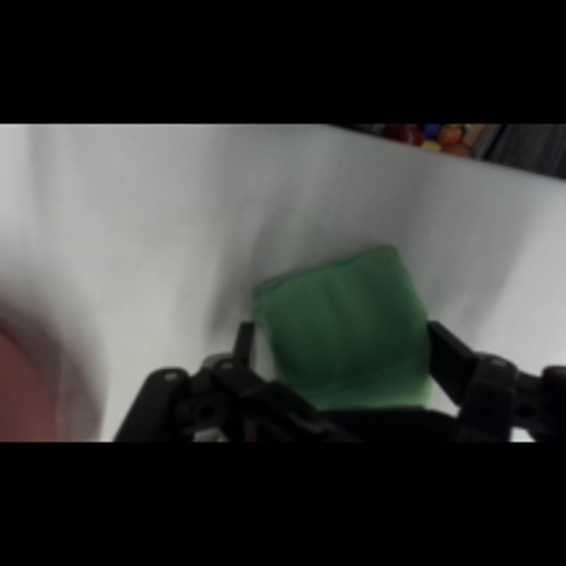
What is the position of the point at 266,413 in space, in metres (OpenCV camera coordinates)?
(-0.005, 0.034, 0.081)

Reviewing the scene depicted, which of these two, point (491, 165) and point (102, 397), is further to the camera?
point (102, 397)

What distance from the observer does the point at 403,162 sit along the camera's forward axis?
6.08 inches

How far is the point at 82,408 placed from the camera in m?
0.18

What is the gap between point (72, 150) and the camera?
0.492 ft

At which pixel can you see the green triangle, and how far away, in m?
(344,332), 0.141 m

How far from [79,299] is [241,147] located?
11.8 cm

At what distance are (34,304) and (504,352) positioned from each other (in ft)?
0.87

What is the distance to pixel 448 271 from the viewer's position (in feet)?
0.55

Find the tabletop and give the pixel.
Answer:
[152,228]

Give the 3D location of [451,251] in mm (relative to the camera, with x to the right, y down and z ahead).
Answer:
(90, -19, 164)

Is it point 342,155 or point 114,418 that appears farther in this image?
point 114,418

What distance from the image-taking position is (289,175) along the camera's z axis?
155 mm

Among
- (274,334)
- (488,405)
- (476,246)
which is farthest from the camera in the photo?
(476,246)

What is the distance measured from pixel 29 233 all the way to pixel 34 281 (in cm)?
2.5

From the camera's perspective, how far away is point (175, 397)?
0.310 feet

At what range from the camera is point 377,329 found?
141mm

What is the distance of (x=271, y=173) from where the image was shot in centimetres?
15.4

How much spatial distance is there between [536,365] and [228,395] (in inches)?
7.31
